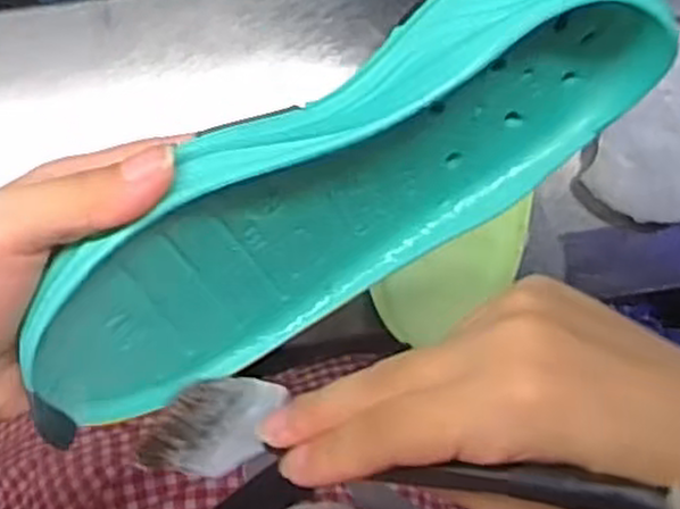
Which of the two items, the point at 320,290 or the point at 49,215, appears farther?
the point at 320,290

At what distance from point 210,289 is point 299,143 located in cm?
6.4

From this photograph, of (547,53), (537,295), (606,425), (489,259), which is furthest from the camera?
(489,259)

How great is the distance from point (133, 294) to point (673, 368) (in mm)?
163

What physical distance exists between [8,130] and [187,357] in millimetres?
305

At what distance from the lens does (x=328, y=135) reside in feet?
0.824

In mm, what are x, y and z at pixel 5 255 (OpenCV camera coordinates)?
(-92, 0, 227)

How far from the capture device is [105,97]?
0.536m

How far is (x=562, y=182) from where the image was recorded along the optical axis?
1.899 feet

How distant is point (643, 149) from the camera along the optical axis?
56.8cm

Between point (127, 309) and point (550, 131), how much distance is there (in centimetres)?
15.8

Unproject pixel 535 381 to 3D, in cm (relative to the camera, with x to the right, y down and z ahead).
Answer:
(4.9, 3.2, 21.7)

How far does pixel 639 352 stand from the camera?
0.245 m

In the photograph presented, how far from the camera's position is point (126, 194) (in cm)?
23.7

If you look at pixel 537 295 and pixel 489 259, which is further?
pixel 489 259

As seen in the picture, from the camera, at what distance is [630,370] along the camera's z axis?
23.7 cm

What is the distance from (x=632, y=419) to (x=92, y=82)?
415 millimetres

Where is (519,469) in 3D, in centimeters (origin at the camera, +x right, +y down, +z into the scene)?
(4.7, 5.7, 22.3)

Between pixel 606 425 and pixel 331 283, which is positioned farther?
pixel 331 283

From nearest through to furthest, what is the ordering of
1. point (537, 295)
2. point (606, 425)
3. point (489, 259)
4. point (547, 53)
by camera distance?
point (606, 425), point (537, 295), point (547, 53), point (489, 259)

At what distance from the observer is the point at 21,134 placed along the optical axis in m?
0.534

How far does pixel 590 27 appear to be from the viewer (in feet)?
0.930

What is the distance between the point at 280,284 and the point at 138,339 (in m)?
0.054
